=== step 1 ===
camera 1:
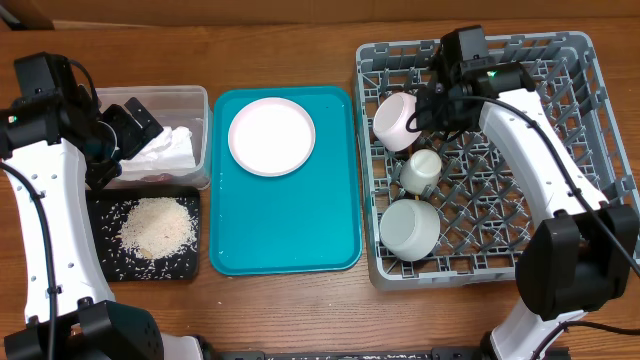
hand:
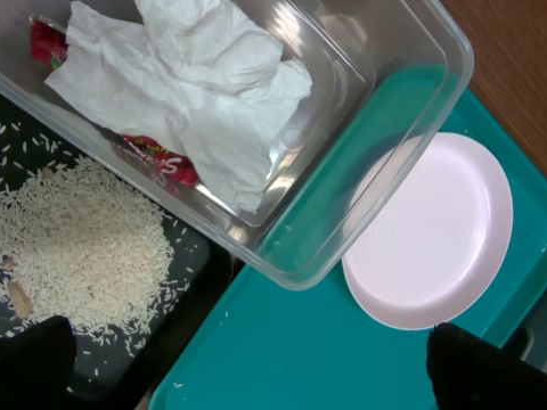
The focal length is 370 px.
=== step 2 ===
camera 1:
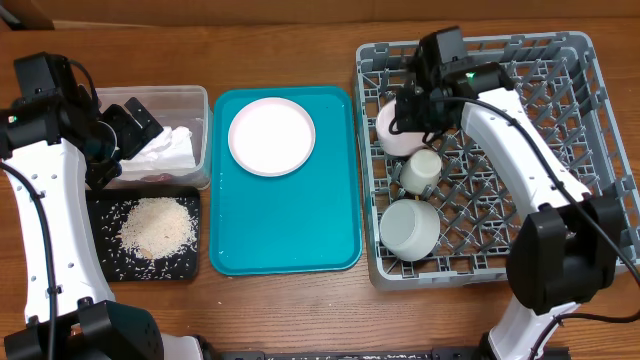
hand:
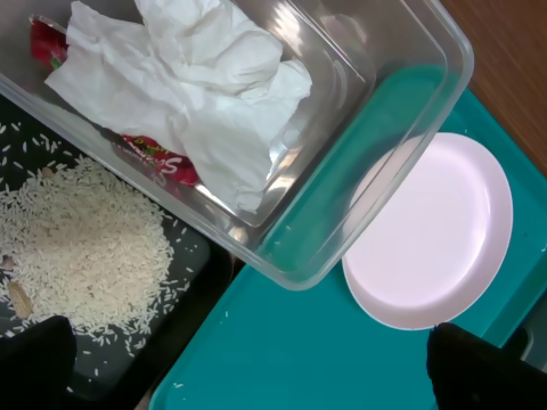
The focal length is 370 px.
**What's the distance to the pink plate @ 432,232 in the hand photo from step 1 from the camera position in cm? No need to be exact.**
37

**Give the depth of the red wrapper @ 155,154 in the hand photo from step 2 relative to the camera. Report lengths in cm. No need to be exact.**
25

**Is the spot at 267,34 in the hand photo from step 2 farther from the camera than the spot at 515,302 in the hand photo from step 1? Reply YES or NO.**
NO

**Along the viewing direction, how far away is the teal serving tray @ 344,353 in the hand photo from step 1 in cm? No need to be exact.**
37

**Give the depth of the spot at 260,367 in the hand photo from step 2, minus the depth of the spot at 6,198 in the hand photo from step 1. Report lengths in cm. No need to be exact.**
9

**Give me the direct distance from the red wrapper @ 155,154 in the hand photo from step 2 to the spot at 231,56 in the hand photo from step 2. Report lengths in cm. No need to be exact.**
8

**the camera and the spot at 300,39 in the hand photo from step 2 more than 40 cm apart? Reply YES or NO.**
NO

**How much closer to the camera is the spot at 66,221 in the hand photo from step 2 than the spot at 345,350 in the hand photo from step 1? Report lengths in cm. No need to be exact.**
11

